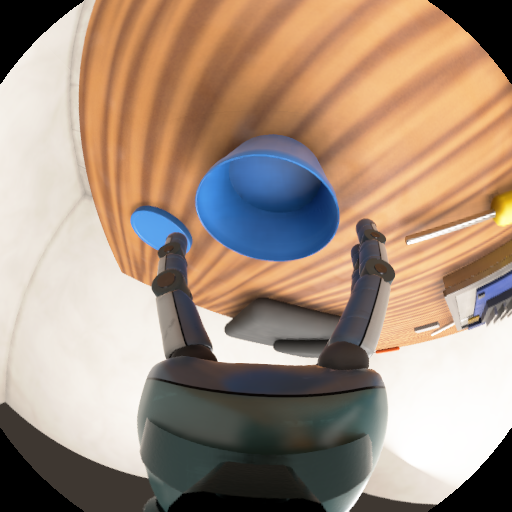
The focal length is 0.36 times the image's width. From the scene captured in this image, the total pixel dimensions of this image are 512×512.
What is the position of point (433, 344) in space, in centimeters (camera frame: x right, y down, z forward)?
(159.3, 79.4, 97.8)

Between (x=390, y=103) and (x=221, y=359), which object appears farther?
(x=221, y=359)

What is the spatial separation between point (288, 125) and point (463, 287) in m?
0.306

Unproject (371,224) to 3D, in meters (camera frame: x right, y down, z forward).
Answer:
(0.069, -0.019, 0.095)

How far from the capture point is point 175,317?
64 millimetres

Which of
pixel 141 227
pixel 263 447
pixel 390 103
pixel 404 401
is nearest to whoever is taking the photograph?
pixel 263 447

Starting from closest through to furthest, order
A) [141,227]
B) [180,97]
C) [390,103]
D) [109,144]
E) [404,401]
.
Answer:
1. [390,103]
2. [180,97]
3. [109,144]
4. [141,227]
5. [404,401]

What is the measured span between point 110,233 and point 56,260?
1.664m

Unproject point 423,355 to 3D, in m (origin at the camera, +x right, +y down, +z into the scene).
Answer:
(1.525, 0.906, 1.018)

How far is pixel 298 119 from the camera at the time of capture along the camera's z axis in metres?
0.093

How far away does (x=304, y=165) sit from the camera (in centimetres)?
7.4

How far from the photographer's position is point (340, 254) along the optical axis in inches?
7.83

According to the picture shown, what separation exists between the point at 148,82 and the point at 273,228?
0.158 meters

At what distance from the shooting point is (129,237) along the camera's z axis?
26.3 centimetres

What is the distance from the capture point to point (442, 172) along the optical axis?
0.081 meters

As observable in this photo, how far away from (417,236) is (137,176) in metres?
0.280

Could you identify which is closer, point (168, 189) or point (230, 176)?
point (230, 176)

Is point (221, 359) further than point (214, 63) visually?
Yes

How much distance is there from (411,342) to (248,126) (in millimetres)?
1133

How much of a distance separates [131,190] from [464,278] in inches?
18.12

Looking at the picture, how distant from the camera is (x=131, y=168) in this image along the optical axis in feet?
0.469

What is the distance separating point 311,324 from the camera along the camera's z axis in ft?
1.088

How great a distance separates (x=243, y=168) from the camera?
5.16 inches
